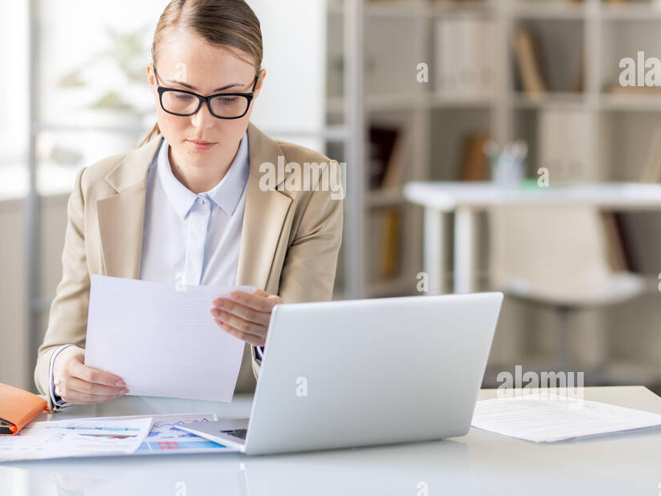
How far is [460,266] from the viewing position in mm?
4170

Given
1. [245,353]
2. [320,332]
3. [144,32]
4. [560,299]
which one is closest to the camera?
[320,332]

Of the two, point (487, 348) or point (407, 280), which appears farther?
point (407, 280)

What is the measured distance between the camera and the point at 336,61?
134 inches

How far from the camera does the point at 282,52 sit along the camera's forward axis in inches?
129

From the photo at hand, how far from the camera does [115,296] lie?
1569 mm

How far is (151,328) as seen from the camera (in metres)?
1.61

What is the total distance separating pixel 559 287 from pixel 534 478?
3245 millimetres

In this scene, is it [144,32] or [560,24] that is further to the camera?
[560,24]

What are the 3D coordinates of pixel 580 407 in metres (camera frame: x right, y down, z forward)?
(0.38, 0.24, 1.67)

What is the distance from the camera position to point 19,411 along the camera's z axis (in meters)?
1.48

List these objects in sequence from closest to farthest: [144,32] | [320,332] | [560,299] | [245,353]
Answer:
1. [320,332]
2. [245,353]
3. [144,32]
4. [560,299]

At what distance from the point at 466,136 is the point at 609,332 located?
3.75 ft

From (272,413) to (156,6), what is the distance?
224cm

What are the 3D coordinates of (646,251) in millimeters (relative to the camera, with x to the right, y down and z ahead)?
(1469, 16, 5108)

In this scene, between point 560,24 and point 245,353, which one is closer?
point 245,353

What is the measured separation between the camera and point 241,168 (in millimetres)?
1955

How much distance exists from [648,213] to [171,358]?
3.91 m

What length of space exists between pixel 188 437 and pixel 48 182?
7.13 ft

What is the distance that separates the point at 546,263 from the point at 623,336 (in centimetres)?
83

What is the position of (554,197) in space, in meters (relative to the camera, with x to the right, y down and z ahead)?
(0.84, -0.19, 4.09)

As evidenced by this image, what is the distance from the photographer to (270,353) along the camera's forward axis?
1232 mm

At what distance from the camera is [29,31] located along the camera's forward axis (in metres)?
3.36
